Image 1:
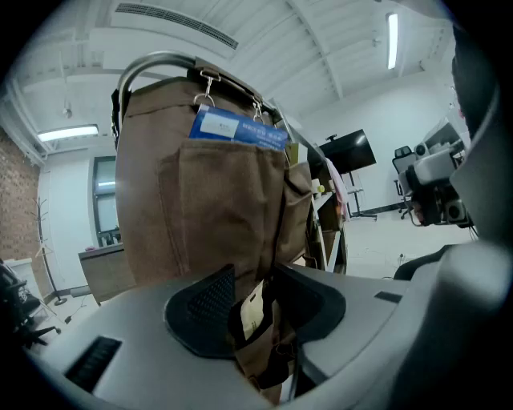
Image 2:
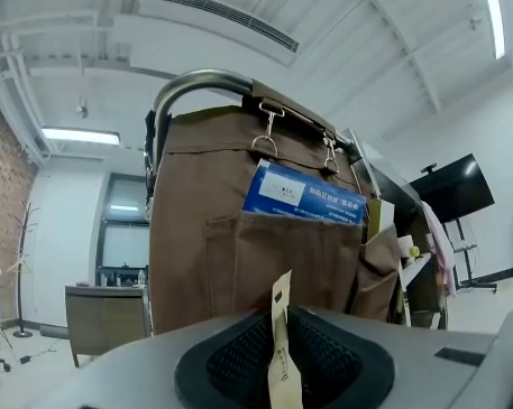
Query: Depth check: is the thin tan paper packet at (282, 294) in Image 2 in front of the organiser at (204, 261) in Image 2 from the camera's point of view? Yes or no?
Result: Yes
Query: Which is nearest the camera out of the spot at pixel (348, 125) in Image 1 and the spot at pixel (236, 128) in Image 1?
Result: The nearer to the camera, of the spot at pixel (348, 125) in Image 1 and the spot at pixel (236, 128) in Image 1, is the spot at pixel (236, 128) in Image 1.
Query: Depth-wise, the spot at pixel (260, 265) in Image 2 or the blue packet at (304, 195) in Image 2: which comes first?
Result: The nearer to the camera, of the spot at pixel (260, 265) in Image 2 and the blue packet at (304, 195) in Image 2, is the spot at pixel (260, 265) in Image 2.
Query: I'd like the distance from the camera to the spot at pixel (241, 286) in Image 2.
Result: The range from the camera to the spot at pixel (241, 286) in Image 2 is 0.096m.
